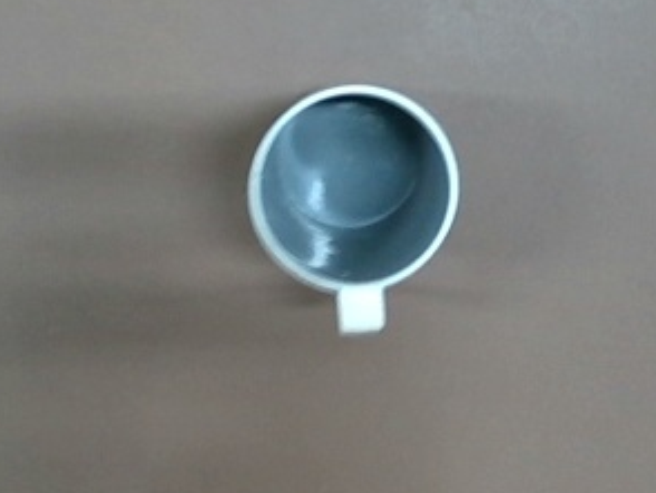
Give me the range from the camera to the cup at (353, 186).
Approximately 42.5 cm
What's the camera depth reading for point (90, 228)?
Approximately 44.0 cm
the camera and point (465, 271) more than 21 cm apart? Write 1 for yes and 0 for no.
1
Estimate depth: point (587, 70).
Approximately 41.8 cm
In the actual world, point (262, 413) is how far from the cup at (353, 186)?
Approximately 13.3 cm
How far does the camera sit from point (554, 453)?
Approximately 46.6 cm
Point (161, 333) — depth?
Approximately 45.3 cm
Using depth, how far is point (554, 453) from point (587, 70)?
Approximately 20.2 cm
